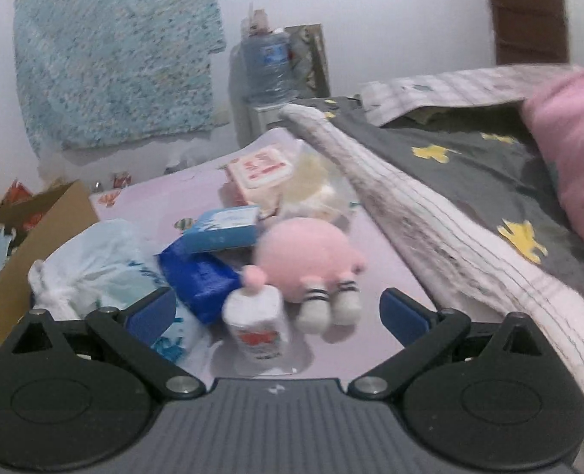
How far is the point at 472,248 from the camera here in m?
0.281

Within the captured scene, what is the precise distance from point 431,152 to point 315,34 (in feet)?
5.072

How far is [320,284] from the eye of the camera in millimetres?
261

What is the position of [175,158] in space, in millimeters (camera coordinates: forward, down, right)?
(1901, -495, -741)

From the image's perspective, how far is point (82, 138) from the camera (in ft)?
5.278

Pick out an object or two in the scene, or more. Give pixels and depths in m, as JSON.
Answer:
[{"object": "pink plush toy", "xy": [306, 254], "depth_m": 0.274}]

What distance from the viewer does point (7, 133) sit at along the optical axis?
1.230 m

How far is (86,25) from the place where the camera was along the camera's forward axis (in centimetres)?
128.1

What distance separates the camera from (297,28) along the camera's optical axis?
1.562 meters

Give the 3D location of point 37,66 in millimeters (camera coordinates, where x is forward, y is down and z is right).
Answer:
(1272, -1024, -1558)

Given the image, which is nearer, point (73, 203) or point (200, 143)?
point (73, 203)

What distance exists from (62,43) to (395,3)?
222.5 cm

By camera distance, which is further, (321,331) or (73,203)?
(73,203)

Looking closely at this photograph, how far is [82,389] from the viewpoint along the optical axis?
48 mm

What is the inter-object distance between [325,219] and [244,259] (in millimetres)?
93

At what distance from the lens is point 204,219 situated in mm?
344

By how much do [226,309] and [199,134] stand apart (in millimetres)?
1843
